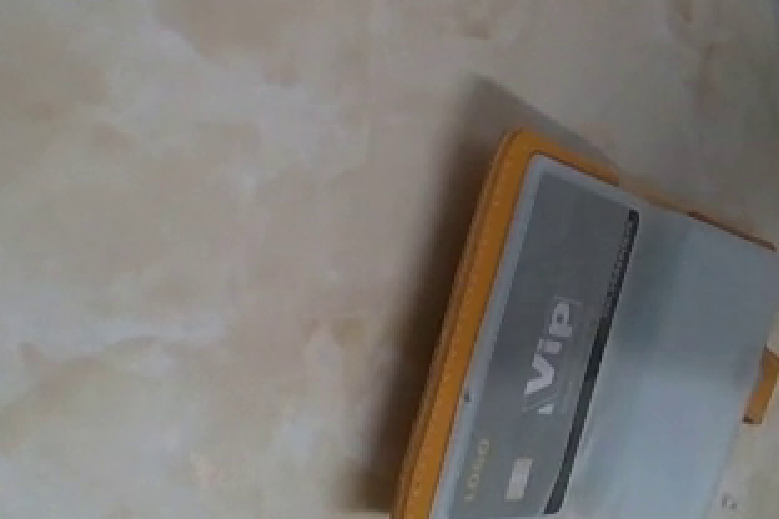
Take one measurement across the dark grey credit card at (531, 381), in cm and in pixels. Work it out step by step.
Real size ~ 8.6 cm
Endpoints: (494, 518), (584, 186)
Size in pixels = sqrt((584 - 494)**2 + (518 - 186)**2) = 344 px
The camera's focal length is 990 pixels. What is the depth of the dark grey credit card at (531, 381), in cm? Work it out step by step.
Distance from the camera = focal length * real size / size in pixels = 990 * 8.6 / 344 = 24.8 cm
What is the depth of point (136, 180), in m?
0.180
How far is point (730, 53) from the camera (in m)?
0.304
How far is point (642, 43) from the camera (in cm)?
27.3
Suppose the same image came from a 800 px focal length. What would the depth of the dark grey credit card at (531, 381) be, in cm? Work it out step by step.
Distance from the camera = focal length * real size / size in pixels = 800 * 8.6 / 344 = 20.0 cm
